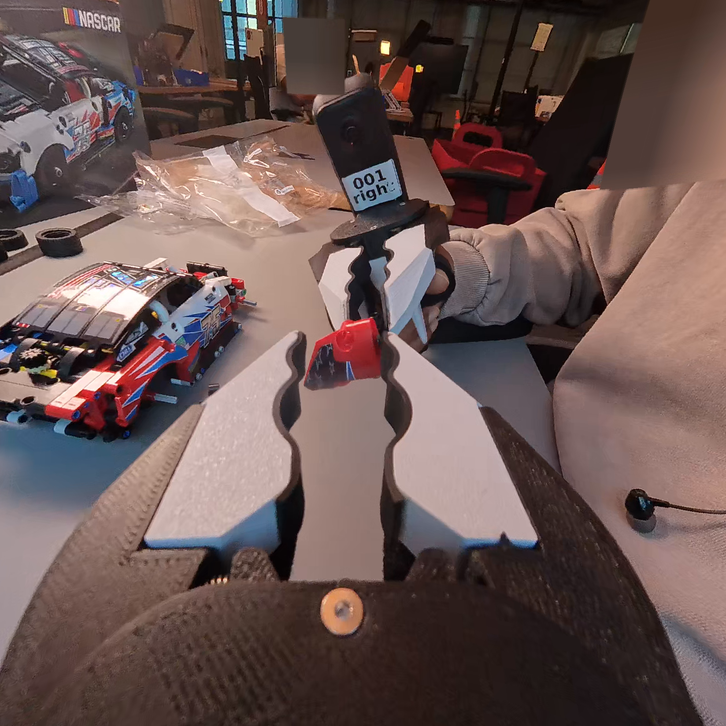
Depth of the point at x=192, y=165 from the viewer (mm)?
Approximately 580 millimeters

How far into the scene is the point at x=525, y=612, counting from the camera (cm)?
Approximately 5.1 centimeters

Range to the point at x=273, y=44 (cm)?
Approximately 221.6 centimeters

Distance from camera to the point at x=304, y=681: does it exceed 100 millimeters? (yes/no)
No

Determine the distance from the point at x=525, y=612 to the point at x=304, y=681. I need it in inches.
Approximately 1.2 inches

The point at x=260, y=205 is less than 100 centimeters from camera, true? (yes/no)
Yes

